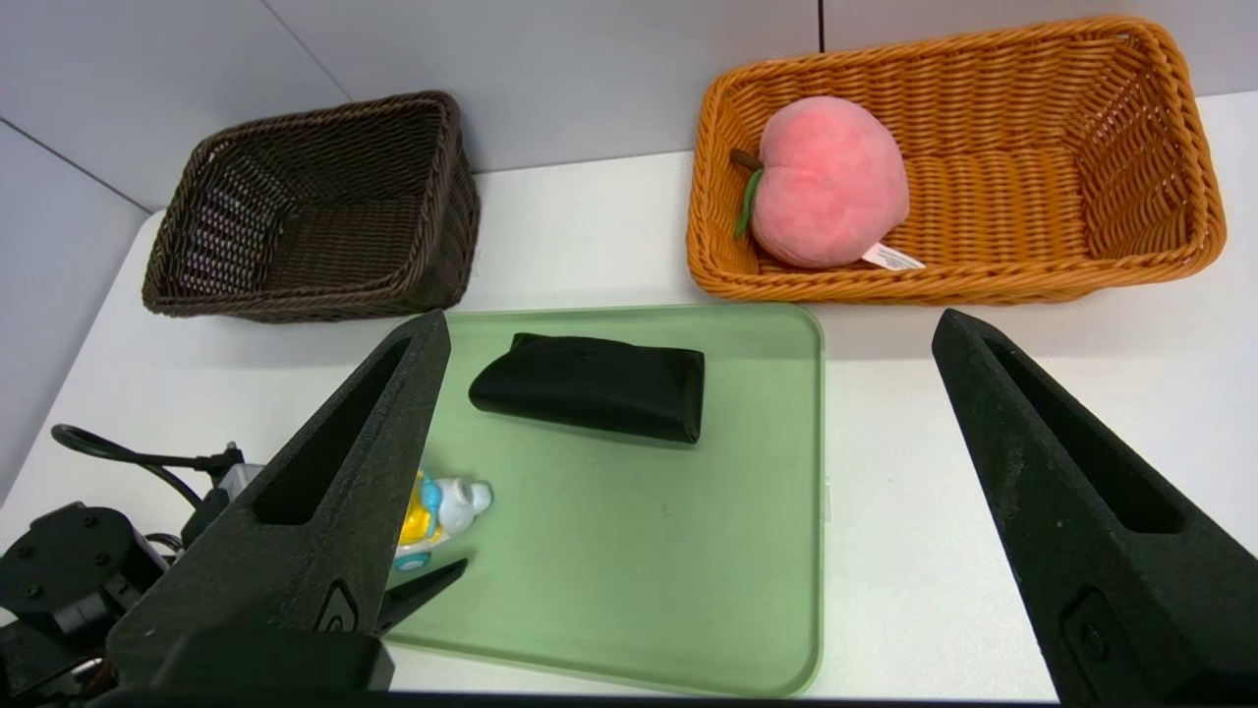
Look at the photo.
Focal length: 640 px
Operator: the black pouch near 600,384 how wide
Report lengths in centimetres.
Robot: 7cm
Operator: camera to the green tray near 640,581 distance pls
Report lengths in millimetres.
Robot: 432mm
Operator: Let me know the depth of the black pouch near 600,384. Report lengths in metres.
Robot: 0.46m
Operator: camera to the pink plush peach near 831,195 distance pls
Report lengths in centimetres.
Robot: 41cm
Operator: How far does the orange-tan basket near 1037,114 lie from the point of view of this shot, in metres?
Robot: 0.45m
